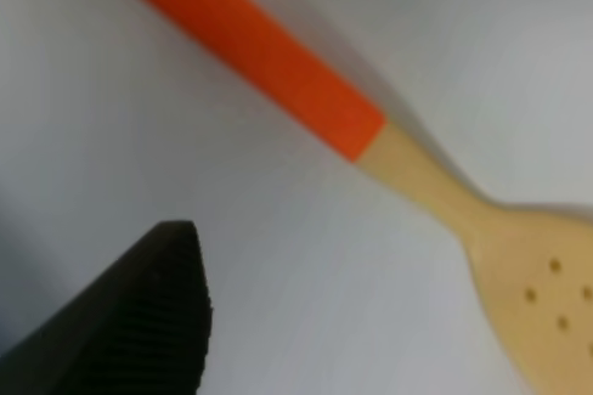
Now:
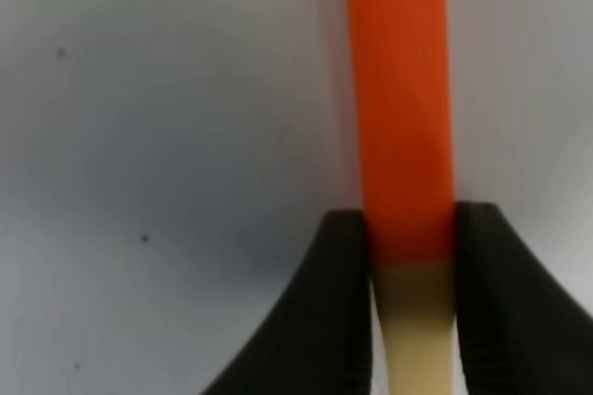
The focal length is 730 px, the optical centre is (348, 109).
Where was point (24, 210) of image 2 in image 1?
[105, 19]
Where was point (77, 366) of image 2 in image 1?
[128, 134]
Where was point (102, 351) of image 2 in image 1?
[147, 126]
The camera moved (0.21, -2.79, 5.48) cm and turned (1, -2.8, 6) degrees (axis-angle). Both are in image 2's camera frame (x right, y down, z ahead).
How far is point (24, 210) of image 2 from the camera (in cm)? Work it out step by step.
Match in image 1: (105, 19)
Lens distortion: small
Corrected for the turn = (105, 19) rotated by (-1, 2.8, -6) degrees = (137, 57)
Disparity in y = 57 − 210 = -153 px
Pixels from centre = 57 − 109 = -52 px
Depth = (focal length × move down − pixels from centre × move ahead) / disparity = (730 × (-2.79) − (-52) × 5.48) / (-153) = (-2036.7 − (-284.96)) / (-153) = -1751.74 / (-153) = 11.4 cm
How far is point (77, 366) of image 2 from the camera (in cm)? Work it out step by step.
Match in image 1: (128, 134)
Lens distortion: small
Corrected for the turn = (128, 134) rotated by (-1, 2.8, -6) degrees = (171, 167)
Disparity in y = 167 − 366 = -199 px
Pixels from centre = 167 − 109 = 58 px
Depth = (focal length × move down − pixels from centre × move ahead) / disparity = (730 × (-2.79) − 58 × 5.48) / (-199) = (-2036.7 − 317.84) / (-199) = -2354.54 / (-199) = 11.8 cm
